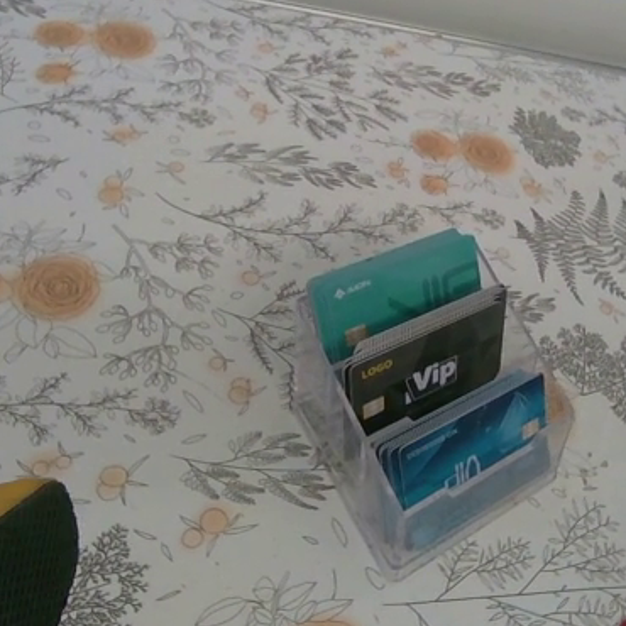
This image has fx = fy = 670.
Which way should I jog the tool to line it up with the pocketed card at x=364, y=298, left or right?
left
pointing at the card holder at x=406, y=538: required horizontal and vertical move
[inches] Digits only. Positive means right and down.
0.3, 6.0
Give the distance from the end effector fingertips to the floral cloth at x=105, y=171. [inches] Digits only.
13.6
find the forward offset of the card holder from the fingertips along the gripper's axis
[inches] Digits only.
5.2
What is the depth value of the pocketed card at x=364, y=298? [inches] Digits only.
11.8
